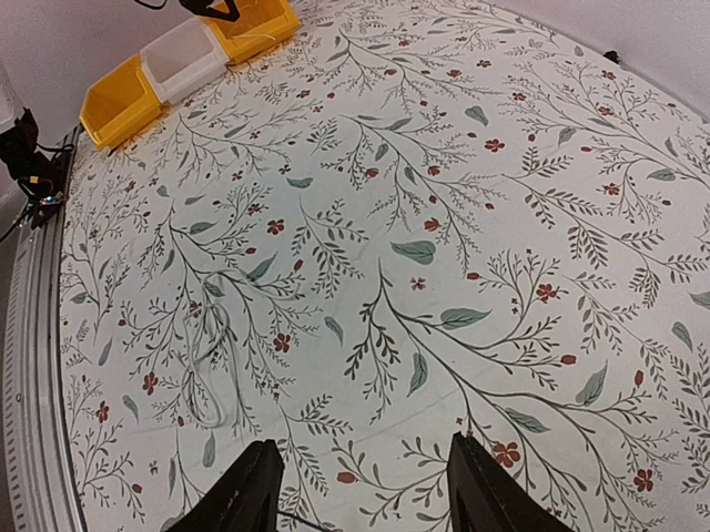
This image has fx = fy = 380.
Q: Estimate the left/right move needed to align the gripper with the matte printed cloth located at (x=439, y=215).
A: Right: 2.4 in
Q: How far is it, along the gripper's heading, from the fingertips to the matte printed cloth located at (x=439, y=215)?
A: Roughly 8.1 in
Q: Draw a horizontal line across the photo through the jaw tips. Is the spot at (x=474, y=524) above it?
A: No
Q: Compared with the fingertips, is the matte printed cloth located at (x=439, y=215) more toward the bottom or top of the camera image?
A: Top
